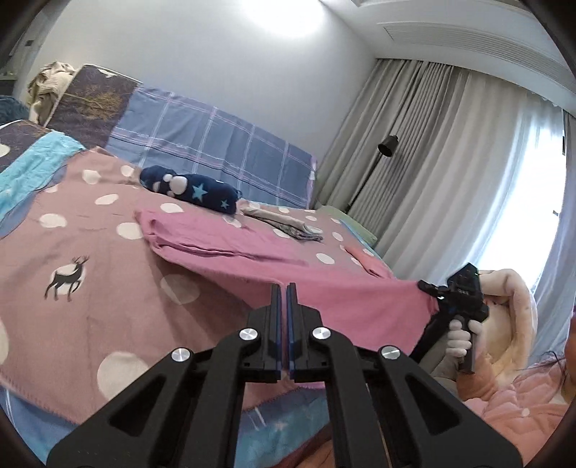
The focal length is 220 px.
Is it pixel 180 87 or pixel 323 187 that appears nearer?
pixel 180 87

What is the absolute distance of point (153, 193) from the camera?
59.3 centimetres

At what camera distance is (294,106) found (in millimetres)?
1596

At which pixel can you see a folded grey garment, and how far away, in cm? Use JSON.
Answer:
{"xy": [287, 228], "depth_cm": 83.4}

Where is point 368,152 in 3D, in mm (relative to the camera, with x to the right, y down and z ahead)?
(698, -697, 1708)

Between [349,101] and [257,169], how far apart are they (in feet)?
4.080

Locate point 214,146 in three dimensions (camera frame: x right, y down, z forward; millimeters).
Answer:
(-432, -532, 1219)

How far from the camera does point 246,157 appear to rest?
1374 millimetres

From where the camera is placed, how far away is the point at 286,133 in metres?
1.670

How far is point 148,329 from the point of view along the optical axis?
22.8 centimetres

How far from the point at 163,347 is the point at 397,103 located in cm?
210.9

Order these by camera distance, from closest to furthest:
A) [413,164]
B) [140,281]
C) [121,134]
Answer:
[140,281] → [121,134] → [413,164]

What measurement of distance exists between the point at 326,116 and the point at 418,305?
1910mm

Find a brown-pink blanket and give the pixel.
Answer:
(90,288)

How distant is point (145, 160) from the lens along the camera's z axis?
0.947 m

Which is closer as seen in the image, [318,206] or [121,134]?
[121,134]

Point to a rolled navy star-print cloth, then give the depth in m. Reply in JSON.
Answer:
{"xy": [191, 189], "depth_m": 0.658}

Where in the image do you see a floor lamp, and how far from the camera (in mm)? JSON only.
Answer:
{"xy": [387, 144], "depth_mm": 1351}

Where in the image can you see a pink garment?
(252, 248)

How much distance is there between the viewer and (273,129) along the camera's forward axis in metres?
1.590

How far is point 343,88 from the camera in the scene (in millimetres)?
1720

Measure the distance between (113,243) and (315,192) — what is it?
1866 millimetres
